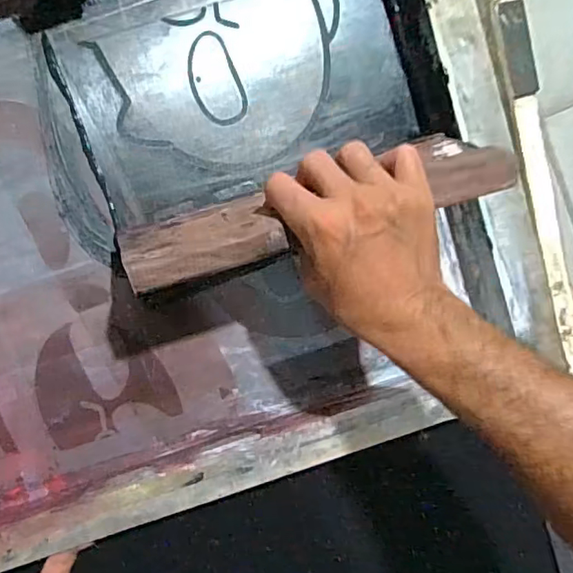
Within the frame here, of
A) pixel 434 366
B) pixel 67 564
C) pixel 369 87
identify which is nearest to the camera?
pixel 434 366

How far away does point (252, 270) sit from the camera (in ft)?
1.49

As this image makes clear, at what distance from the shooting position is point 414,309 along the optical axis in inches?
13.48

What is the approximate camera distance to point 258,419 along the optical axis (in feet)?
1.52

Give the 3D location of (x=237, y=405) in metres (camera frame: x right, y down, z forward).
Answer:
(-0.048, 0.107, 0.460)

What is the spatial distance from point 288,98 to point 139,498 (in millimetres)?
357

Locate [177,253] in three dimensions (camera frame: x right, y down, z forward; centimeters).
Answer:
(-7.5, -2.1, 34.0)

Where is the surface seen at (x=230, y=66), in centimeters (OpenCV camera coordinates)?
(-5.3, -18.0, 45.4)

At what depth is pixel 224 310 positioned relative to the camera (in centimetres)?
45.3

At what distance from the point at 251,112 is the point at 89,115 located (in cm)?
13.6

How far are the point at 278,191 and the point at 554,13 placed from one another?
4.147ft

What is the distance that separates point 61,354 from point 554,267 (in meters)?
0.44

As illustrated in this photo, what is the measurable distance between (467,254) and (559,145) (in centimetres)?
99.2

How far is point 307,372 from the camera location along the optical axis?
1.554 ft

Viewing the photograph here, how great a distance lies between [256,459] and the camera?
0.43 metres

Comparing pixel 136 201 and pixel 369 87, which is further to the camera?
pixel 369 87

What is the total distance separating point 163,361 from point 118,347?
41mm

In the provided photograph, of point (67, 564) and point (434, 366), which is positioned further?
point (67, 564)

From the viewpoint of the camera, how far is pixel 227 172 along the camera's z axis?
0.45m

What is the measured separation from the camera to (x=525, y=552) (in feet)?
1.73

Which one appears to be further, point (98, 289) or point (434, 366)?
point (98, 289)

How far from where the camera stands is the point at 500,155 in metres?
0.38

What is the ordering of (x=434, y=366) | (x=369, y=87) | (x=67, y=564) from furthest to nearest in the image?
(x=369, y=87), (x=67, y=564), (x=434, y=366)
